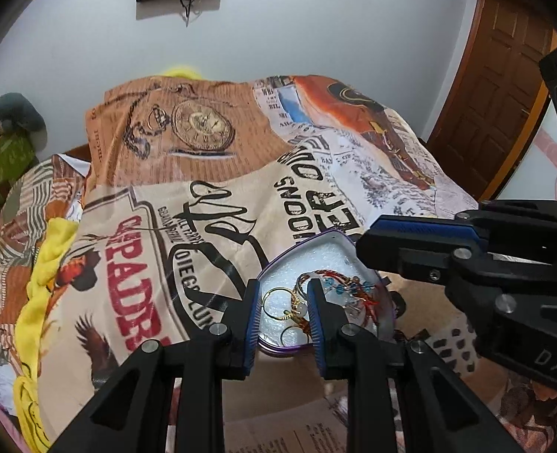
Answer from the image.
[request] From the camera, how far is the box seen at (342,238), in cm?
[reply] Close to 17.0cm.
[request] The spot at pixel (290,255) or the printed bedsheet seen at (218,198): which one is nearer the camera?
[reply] the spot at pixel (290,255)
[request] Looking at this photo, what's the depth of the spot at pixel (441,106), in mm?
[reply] Estimated at 1432mm.
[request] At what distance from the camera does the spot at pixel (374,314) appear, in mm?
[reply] Close to 137mm.
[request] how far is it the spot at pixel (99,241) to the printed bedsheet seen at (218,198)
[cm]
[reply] Approximately 15.5cm.
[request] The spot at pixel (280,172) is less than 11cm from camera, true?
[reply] No.
